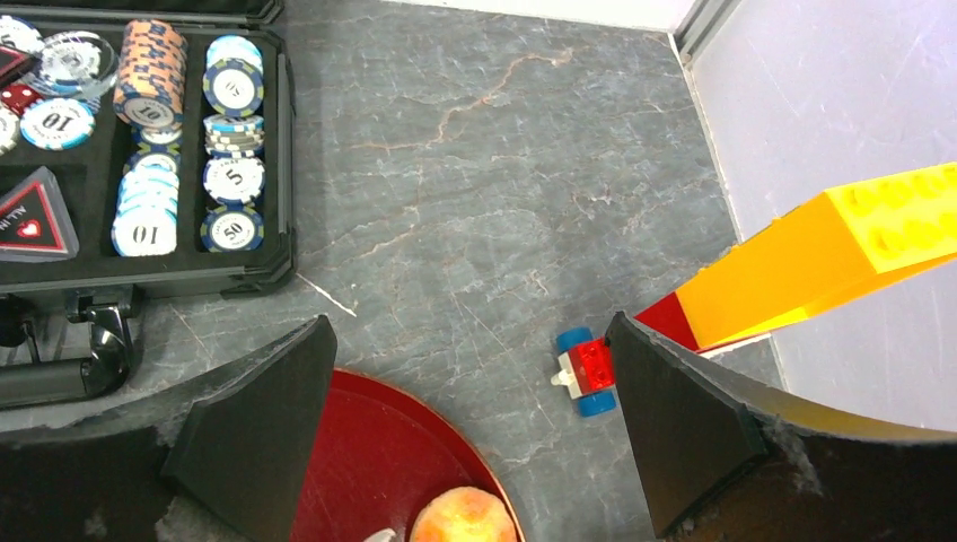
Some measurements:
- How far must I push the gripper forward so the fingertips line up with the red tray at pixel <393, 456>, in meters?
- Roughly 0.027 meters
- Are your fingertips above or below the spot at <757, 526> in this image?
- Above
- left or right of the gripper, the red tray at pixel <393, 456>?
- Left
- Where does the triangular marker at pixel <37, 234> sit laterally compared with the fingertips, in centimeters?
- Left: 26.3 centimeters
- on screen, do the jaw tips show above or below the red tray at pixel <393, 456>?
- Above
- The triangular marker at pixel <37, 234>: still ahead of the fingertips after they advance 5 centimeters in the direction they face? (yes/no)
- Yes
